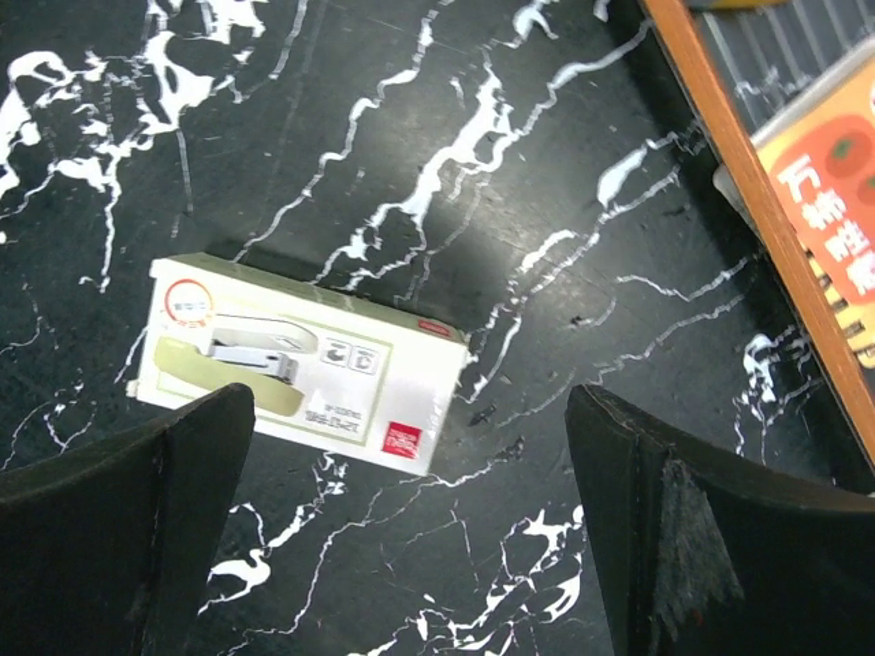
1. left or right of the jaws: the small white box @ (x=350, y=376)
Left, judging by the image.
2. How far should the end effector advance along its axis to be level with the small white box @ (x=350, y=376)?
About 2.9 centimeters, forward only.
